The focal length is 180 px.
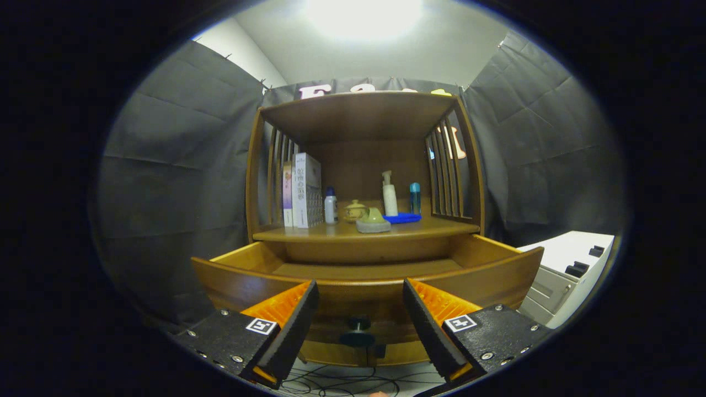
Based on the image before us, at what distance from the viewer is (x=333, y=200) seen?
584 mm

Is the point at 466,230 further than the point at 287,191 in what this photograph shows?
No

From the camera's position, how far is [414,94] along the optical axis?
1.183 ft

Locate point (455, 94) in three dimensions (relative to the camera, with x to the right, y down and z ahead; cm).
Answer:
(88.5, -117.2, 116.1)

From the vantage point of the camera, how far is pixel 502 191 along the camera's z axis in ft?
2.880

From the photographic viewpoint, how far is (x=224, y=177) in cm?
83.6

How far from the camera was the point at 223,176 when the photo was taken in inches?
32.57

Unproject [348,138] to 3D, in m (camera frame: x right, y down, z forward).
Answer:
(-0.040, -0.306, 0.667)

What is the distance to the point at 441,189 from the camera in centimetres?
57.3

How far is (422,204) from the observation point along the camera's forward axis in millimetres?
693

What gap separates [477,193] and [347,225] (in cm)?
36.5

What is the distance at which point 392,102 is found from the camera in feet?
1.339

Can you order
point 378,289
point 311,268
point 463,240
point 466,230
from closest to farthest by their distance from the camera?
point 378,289
point 466,230
point 463,240
point 311,268

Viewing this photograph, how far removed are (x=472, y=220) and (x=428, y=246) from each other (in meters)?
0.169

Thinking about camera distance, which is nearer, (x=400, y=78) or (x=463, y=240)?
(x=463, y=240)

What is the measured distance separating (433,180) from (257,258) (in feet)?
2.134

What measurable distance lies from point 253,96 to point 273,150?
114.5 centimetres
